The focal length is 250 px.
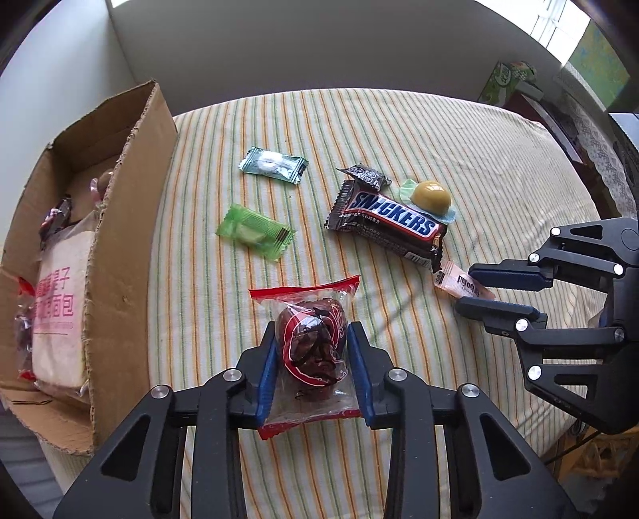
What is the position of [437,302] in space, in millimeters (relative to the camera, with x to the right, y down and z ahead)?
(74, 22, 133)

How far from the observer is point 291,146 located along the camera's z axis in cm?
17.5

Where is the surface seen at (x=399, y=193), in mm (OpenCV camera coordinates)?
(60, -51, 161)

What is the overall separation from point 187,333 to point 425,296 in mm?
140

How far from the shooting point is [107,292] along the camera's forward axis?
0.09 metres

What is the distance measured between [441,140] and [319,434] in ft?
0.83

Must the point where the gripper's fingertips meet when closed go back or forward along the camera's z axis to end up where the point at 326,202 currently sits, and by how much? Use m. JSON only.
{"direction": "forward", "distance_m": 0.026}

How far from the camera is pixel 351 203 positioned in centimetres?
14.2

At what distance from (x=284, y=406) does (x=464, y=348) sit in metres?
0.11

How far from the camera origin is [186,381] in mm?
112

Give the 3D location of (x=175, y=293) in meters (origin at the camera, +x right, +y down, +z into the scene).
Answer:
(-0.083, 0.017, 0.131)

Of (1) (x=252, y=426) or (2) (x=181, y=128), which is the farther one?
(2) (x=181, y=128)

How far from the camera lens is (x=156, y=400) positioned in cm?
5.3

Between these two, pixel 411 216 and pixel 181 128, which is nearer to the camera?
pixel 411 216

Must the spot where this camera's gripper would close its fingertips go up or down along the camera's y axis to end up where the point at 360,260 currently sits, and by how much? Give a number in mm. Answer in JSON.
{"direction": "up", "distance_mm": 38}

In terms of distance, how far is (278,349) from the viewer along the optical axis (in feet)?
0.28

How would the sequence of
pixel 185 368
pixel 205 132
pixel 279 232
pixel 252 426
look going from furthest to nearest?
pixel 205 132 > pixel 279 232 > pixel 185 368 > pixel 252 426

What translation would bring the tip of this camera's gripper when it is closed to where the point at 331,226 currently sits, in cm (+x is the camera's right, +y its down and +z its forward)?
(1.1, -5.8, 1.2)

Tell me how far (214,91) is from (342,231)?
625mm

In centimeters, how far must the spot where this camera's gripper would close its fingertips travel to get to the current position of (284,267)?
3.9

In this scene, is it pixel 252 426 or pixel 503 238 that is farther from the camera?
pixel 503 238

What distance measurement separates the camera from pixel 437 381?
0.12 m

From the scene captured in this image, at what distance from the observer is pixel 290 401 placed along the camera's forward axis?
0.09 metres

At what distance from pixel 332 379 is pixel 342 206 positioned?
100 millimetres

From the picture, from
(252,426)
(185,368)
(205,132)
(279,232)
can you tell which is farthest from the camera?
(205,132)

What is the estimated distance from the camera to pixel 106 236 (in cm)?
8.9

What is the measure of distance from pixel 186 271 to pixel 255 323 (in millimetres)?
55
